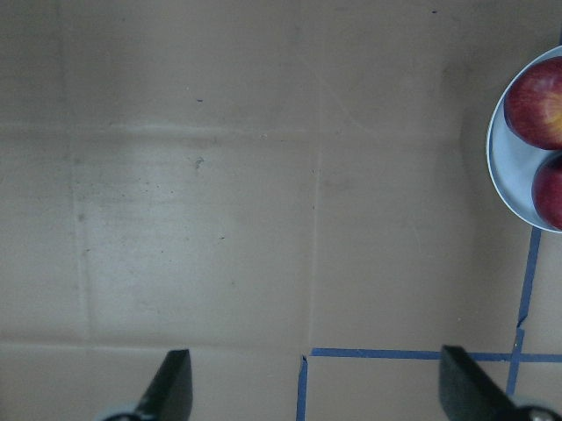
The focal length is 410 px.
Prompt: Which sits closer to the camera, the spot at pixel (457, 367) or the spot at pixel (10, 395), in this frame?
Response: the spot at pixel (457, 367)

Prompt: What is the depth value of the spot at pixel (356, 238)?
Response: 16.9 inches

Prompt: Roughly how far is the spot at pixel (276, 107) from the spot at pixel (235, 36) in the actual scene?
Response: 3.0 inches

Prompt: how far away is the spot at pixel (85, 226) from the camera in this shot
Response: 16.8 inches

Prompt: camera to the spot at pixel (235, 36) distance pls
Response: 15.3 inches

